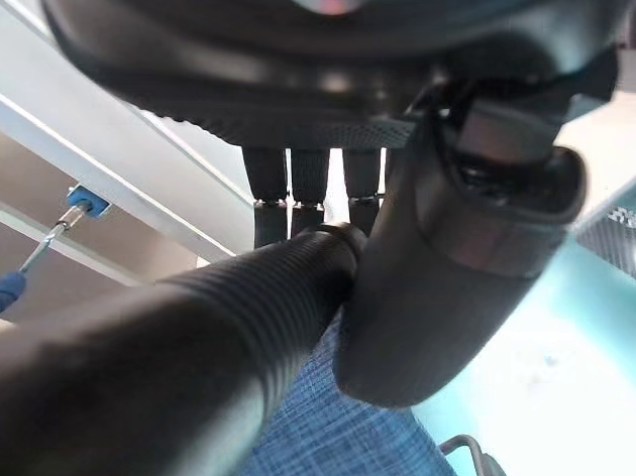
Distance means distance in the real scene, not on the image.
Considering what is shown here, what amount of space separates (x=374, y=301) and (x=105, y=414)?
48mm

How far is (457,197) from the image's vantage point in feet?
0.156

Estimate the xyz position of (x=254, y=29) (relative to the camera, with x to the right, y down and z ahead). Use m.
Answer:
(-0.009, -0.028, 0.043)

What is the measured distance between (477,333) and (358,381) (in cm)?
3.2

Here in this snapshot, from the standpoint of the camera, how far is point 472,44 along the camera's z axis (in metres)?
0.042

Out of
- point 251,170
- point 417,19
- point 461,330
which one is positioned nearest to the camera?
point 417,19

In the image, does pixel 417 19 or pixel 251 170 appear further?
pixel 251 170

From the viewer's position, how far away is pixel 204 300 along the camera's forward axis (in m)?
0.051

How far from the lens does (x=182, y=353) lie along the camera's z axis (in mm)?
44

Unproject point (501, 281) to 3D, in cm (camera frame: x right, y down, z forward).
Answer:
(3.3, 0.8, 5.3)

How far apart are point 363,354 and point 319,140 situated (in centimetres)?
6.1

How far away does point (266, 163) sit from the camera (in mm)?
130

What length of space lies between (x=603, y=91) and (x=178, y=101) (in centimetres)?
7.6

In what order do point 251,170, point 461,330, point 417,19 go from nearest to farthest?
point 417,19 < point 461,330 < point 251,170

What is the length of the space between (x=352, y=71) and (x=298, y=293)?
0.043 m

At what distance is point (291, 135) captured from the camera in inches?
3.44

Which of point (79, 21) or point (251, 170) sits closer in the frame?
point (79, 21)

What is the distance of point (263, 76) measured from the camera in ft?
0.165

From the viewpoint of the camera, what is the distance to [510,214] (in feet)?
0.153

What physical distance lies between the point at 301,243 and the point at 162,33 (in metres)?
0.052

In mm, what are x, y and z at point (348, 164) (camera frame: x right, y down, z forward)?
(13, -32, 132)

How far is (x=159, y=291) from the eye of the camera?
51 millimetres

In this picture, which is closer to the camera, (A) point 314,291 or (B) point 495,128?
(B) point 495,128
